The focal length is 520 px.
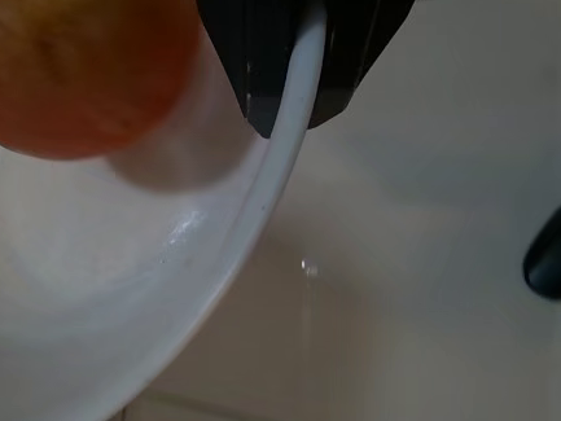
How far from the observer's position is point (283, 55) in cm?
7.7

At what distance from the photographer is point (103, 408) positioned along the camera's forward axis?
8.7cm

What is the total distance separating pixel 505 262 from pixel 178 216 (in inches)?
22.62

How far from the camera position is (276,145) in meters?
0.074

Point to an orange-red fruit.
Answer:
(52,16)

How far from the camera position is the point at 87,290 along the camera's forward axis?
138 mm

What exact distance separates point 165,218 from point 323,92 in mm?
68

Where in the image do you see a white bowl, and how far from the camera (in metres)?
[21, 333], 0.134 metres

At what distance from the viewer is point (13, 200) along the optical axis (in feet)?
0.502

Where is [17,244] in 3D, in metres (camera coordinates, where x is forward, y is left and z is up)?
(0.151, 0.081, -0.010)

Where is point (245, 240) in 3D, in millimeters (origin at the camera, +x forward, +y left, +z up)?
(78, 5, -4)

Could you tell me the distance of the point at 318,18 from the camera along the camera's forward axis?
2.85 inches

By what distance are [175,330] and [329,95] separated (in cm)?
4.7

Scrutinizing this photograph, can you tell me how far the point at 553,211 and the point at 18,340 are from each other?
2.054 ft

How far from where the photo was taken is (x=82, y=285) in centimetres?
14.0

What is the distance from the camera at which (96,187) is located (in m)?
0.145
